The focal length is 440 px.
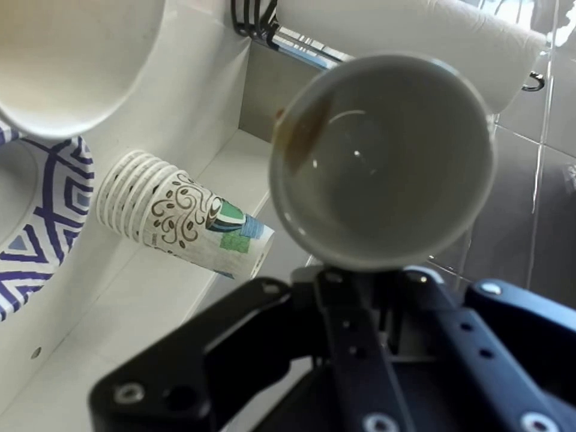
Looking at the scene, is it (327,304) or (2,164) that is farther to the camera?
(2,164)

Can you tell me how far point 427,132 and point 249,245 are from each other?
0.284 metres

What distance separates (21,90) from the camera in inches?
6.11

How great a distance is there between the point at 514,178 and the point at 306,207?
82.6 centimetres

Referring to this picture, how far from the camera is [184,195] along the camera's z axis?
414 millimetres

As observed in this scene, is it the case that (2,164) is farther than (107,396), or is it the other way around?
(2,164)

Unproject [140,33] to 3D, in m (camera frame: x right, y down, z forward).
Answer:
(-0.060, -0.074, 0.176)

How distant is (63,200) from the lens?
0.321 metres

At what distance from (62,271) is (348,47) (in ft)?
1.293

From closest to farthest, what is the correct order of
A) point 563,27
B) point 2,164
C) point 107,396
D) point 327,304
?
point 107,396 → point 327,304 → point 2,164 → point 563,27

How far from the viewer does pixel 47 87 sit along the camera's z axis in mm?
163

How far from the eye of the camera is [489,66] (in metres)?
0.473

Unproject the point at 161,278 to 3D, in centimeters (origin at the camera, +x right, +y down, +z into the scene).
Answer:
(-16.0, 7.9, 54.7)

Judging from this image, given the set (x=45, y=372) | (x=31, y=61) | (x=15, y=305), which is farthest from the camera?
(x=45, y=372)

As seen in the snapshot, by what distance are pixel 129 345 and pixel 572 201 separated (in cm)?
80.7

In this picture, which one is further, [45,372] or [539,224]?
[539,224]

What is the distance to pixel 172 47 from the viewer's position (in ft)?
1.359

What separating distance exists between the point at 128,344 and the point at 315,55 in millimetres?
419

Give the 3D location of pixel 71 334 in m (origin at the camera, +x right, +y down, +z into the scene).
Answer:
(-0.245, 0.134, 0.487)

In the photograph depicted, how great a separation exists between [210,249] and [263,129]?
1.127 feet

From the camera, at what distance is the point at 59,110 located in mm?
158

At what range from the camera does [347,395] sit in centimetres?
7.7

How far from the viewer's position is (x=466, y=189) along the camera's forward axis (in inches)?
5.33
